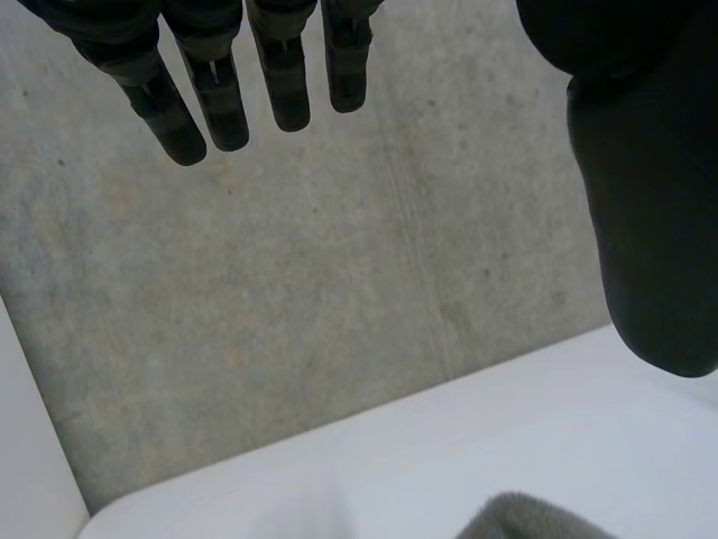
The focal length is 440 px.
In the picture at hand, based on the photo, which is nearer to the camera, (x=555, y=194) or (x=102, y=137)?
(x=102, y=137)

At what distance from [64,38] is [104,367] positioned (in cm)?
43.9

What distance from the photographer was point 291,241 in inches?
25.19

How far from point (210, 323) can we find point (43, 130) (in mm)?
333

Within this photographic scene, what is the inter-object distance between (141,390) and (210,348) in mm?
112

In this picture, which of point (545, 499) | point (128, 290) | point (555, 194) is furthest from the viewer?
point (555, 194)

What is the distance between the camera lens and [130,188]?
23.49 inches

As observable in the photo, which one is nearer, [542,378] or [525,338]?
[542,378]

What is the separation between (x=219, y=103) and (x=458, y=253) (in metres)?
0.599

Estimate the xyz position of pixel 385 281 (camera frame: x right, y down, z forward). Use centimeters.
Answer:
(3.9, 1.2, 67.1)

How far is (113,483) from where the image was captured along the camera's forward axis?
631 mm

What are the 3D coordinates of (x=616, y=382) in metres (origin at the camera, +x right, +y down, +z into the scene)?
(0.326, 0.139, 0.556)

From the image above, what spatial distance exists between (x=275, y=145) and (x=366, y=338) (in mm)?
313

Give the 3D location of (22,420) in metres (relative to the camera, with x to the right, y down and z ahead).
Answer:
(-0.417, 0.182, 0.540)

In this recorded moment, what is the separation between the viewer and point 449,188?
674mm

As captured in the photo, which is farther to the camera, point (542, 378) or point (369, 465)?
point (542, 378)

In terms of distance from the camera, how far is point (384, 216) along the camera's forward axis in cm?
66.1

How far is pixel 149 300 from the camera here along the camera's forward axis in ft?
2.017

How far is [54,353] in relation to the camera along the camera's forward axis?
0.601m

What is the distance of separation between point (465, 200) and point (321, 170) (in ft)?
0.739

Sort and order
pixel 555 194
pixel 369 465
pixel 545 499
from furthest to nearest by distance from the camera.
pixel 555 194 > pixel 369 465 > pixel 545 499

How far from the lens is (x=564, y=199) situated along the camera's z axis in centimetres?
71.0

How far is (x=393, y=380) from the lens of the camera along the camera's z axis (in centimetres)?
68.9
